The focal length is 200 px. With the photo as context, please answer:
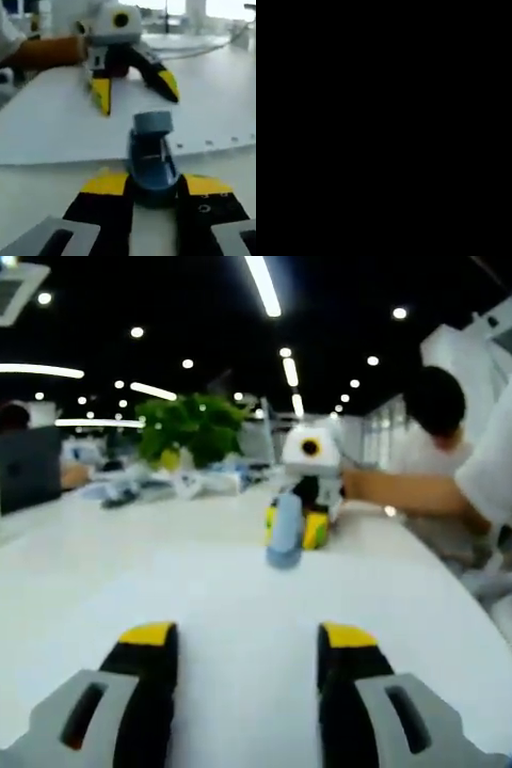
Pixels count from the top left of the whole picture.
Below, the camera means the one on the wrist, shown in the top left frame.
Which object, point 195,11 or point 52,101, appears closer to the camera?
point 52,101

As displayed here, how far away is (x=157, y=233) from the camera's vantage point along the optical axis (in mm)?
104

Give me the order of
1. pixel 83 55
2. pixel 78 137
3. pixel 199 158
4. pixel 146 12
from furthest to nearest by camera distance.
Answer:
pixel 146 12 → pixel 83 55 → pixel 78 137 → pixel 199 158

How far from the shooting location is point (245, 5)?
54.2 cm

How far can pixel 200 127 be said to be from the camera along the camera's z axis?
198 millimetres

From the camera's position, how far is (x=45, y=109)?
246 mm

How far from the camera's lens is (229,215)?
69 millimetres

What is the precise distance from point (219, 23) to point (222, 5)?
61.1cm

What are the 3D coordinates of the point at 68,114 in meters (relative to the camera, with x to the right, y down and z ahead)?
(-0.072, -0.015, 0.233)

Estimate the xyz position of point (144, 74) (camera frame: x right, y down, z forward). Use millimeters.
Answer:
(24, -78, 283)

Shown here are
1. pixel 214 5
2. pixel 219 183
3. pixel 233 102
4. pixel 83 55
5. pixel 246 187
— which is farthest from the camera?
pixel 214 5

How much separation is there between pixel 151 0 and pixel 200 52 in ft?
14.203

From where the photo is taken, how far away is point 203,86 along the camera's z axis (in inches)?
11.60

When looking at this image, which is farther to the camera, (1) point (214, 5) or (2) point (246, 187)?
(1) point (214, 5)

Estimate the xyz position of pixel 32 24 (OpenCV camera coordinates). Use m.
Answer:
(-1.459, -1.403, 2.395)

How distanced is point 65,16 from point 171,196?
4.919m

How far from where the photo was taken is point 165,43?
66.1 centimetres

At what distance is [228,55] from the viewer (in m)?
0.496

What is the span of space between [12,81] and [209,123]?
112.8cm

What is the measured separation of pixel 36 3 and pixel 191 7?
3.532 m

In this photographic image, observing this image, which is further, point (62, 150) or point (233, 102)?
point (233, 102)

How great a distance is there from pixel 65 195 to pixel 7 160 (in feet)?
0.239

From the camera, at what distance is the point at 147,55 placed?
281 mm
